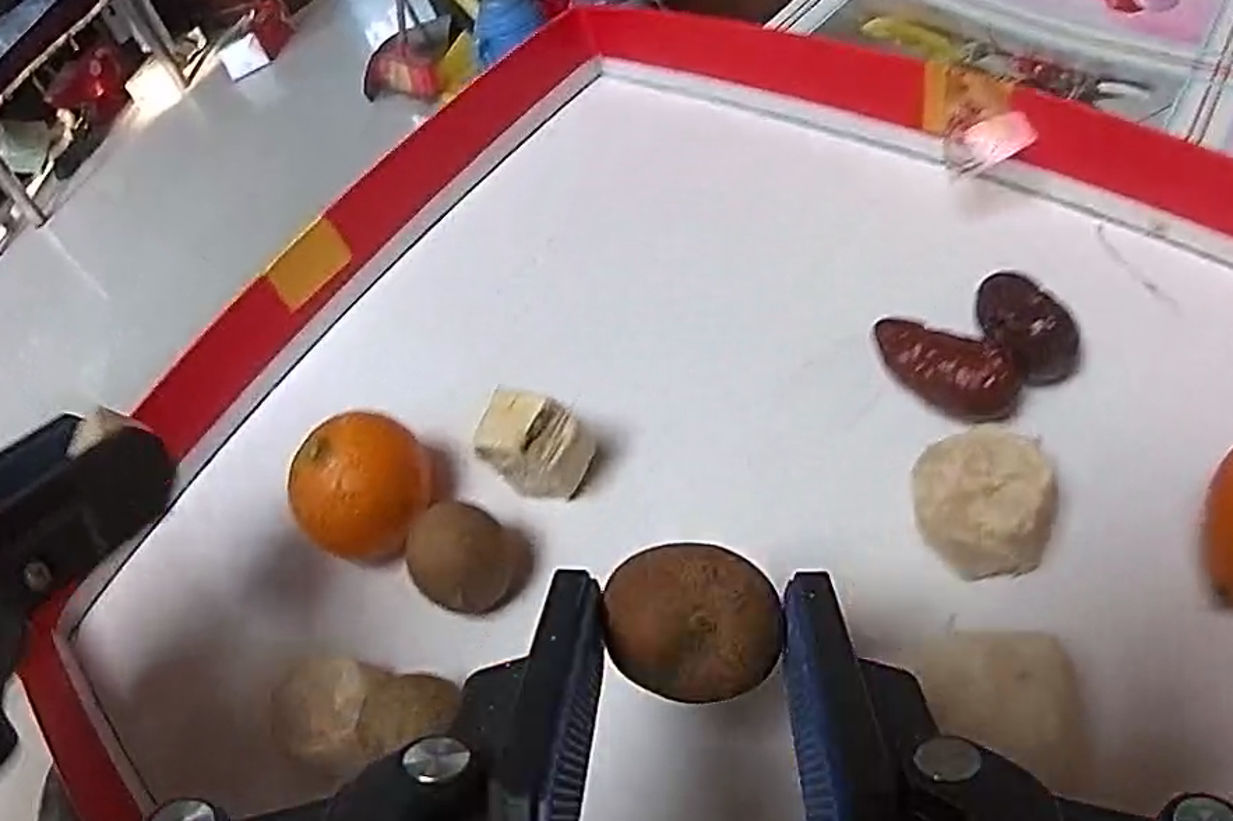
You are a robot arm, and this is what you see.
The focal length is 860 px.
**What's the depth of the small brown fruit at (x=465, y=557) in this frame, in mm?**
The camera is 157mm from the small brown fruit at (x=465, y=557).

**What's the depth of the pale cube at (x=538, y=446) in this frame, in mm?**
The camera is 163mm from the pale cube at (x=538, y=446).

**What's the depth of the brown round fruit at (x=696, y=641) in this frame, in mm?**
The camera is 115mm from the brown round fruit at (x=696, y=641).

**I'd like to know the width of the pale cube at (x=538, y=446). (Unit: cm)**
Best guess: 2.5cm.

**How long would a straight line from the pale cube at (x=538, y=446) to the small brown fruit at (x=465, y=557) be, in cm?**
Somewhere around 2.6cm.

